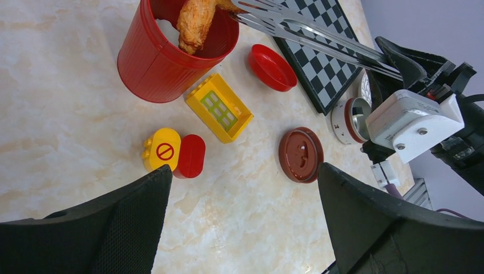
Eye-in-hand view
[request] Ignoring left-right and up-down, how far ahead of the fingers along the gripper's pointing direction is the red block?
Options: 22.3 centimetres | 12.4 centimetres | 40.2 centimetres
[reply] 12.4 centimetres
[request] What distance is the tall red cup from the robot's fingertips?
Options: 8.3 centimetres | 16.8 centimetres
[reply] 16.8 centimetres
[request] Whether the red block is to the gripper's right.
Options: No | Yes
[reply] No
